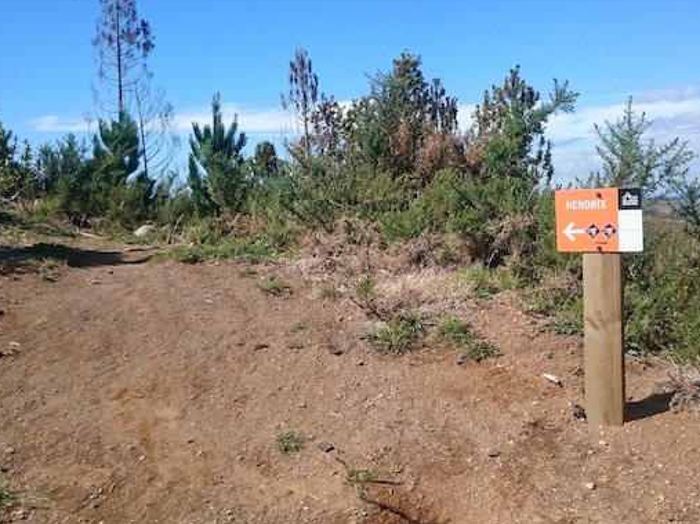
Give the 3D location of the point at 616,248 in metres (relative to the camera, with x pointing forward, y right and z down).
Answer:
(4.24, 1.51, -0.07)

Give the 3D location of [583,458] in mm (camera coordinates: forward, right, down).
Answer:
(4216, 1309, 1105)

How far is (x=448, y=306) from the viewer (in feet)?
21.1

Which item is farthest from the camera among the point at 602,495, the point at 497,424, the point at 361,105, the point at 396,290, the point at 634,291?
the point at 361,105

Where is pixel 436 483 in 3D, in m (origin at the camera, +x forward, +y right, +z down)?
(4.10, 0.47, 1.19)

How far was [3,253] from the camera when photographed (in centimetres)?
878

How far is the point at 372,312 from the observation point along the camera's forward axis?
21.5 ft

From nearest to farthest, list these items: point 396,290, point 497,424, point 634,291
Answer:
point 497,424
point 634,291
point 396,290

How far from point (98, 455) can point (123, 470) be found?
0.86 ft

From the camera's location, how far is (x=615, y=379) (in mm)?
4373

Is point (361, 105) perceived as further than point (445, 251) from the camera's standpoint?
Yes

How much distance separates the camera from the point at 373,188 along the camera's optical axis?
29.9 feet

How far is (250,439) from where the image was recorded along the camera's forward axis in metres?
4.65

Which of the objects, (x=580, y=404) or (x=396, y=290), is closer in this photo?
(x=580, y=404)

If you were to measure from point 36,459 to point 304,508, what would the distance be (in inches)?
64.8

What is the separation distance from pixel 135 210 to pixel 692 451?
11.3 metres

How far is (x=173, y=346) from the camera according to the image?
6160 millimetres

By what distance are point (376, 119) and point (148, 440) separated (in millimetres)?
6902

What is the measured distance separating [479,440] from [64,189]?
11119 millimetres

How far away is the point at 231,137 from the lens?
624 inches

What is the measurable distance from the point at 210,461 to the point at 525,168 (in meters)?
6.06

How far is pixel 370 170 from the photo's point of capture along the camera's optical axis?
10.0 meters
